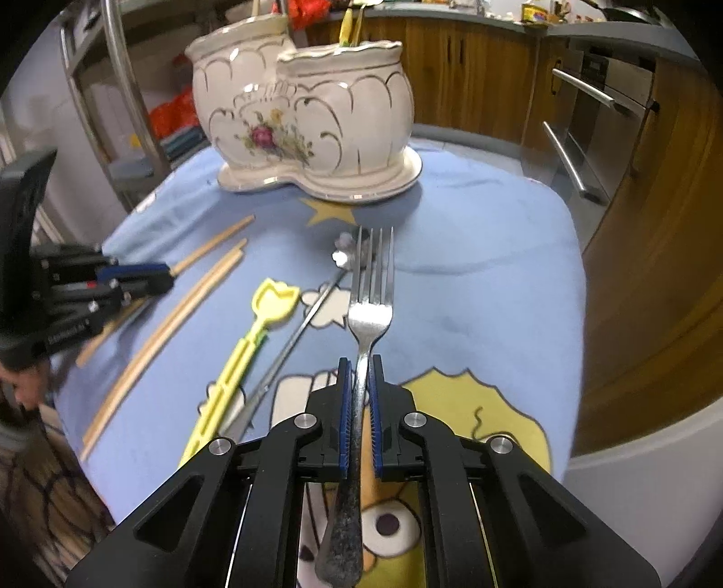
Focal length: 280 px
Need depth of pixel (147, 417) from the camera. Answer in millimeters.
113 millimeters
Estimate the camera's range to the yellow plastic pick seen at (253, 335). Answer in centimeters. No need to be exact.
14 centimeters
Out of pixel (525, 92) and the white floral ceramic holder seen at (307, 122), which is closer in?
the white floral ceramic holder seen at (307, 122)
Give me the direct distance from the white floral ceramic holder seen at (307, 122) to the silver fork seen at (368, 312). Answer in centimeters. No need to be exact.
11 centimeters
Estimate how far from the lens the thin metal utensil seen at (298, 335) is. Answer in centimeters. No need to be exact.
14 centimeters
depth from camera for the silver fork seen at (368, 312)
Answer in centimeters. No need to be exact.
14 centimeters
